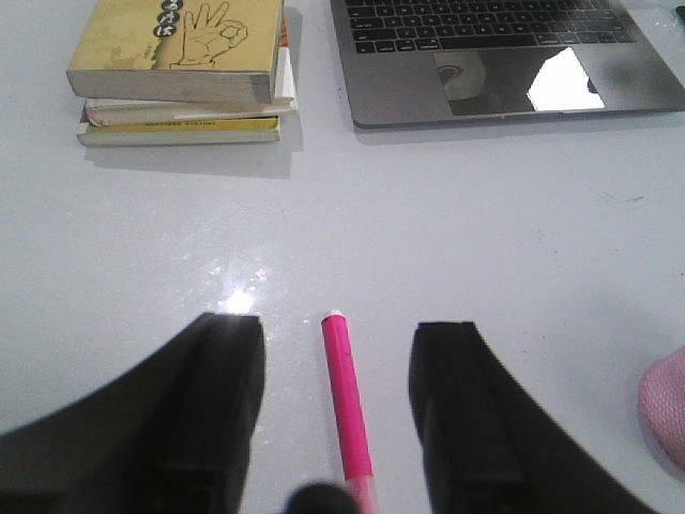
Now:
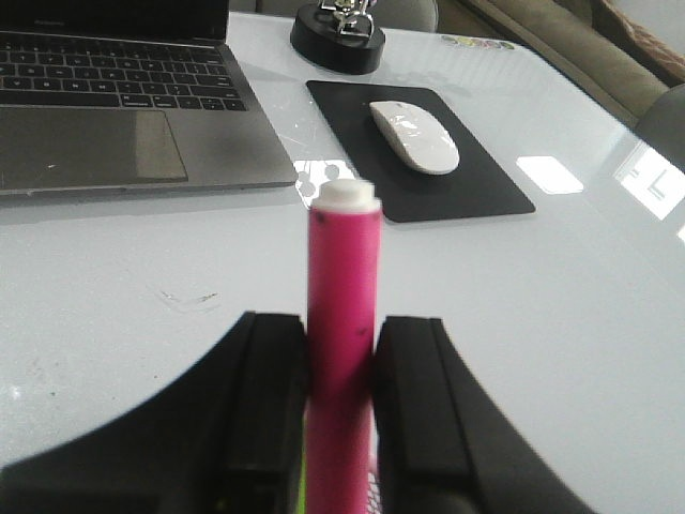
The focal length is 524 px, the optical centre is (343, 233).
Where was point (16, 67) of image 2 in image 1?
[458, 17]
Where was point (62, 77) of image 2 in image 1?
[490, 22]
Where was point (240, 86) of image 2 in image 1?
[622, 18]
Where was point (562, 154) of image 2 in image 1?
out of view
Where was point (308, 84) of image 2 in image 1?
[678, 10]
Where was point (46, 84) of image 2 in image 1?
[482, 29]
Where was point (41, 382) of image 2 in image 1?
[545, 243]
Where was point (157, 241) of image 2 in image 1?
[589, 154]
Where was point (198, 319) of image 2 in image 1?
[634, 214]
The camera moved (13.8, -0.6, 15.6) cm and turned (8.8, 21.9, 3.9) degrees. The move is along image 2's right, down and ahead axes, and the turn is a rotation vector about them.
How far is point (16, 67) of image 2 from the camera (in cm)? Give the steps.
Match in image 1: (458, 17)
Lens distortion: small
Without the rotation = (458, 17) rotated by (-8.8, -21.9, -3.9) degrees = (243, 108)
Parallax in x = 243 - 16 = 227 px
Pixels from centre = 243 - 343 = -100 px
Depth = (focal length × move right - pixels from centre × move ahead) / parallax = (524 × 13.8 - (-100) × 15.6) / 227 = (7231.2 - (-1560)) / 227 = 8791.2 / 227 = 38.7 cm
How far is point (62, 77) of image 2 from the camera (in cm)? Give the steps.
Match in image 1: (490, 22)
Lens distortion: small
Without the rotation = (490, 22) rotated by (-8.8, -21.9, -3.9) degrees = (273, 114)
Parallax in x = 273 - 62 = 211 px
Pixels from centre = 273 - 343 = -70 px
Depth = (focal length × move right - pixels from centre × move ahead) / parallax = (524 × 13.8 - (-70) × 15.6) / 211 = (7231.2 - (-1092)) / 211 = 8323.2 / 211 = 39.4 cm
